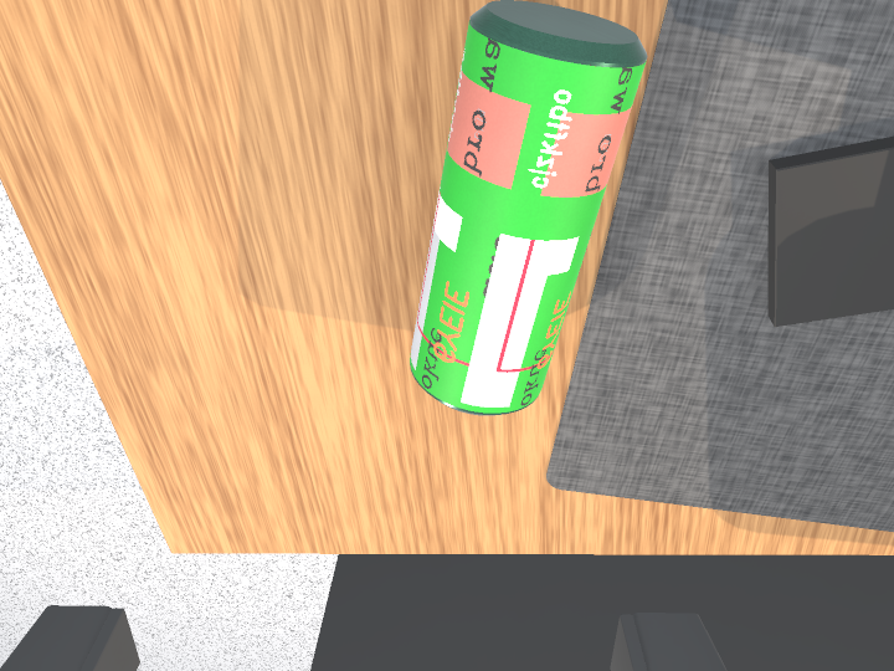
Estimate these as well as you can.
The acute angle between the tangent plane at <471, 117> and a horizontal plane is 53°.
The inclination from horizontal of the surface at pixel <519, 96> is 19°.
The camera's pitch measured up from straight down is 35°.
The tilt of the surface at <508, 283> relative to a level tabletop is 2°.
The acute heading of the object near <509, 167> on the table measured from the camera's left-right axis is 80°.
